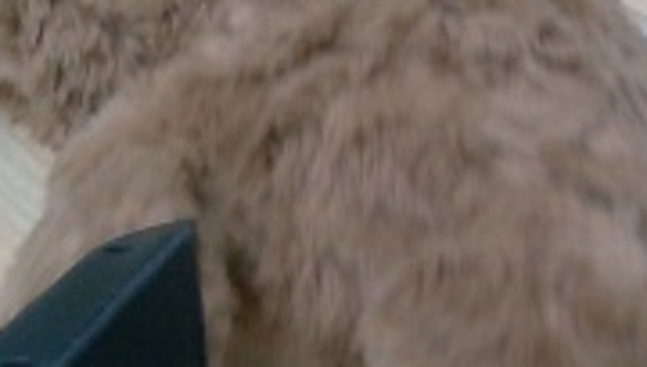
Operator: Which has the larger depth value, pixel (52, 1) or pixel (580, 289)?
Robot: Pixel (52, 1).
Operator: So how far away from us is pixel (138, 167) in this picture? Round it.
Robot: 18 centimeters.
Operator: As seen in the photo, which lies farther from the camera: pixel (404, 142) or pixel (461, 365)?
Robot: Pixel (404, 142).
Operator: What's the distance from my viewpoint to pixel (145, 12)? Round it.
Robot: 22 centimeters.
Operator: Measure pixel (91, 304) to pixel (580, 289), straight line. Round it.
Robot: 8 centimeters.
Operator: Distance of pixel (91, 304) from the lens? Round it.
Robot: 8 centimeters.
